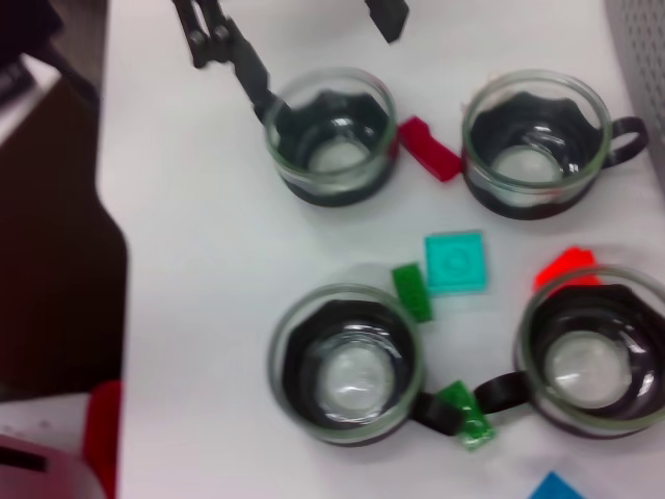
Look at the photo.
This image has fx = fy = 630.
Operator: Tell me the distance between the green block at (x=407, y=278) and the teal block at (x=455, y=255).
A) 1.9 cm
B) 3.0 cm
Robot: B
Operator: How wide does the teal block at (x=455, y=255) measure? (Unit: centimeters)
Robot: 3.2 cm
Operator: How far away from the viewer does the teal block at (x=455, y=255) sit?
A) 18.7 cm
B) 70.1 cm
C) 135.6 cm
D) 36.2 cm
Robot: D
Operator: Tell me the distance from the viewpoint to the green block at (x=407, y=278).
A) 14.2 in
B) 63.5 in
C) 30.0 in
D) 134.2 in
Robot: A
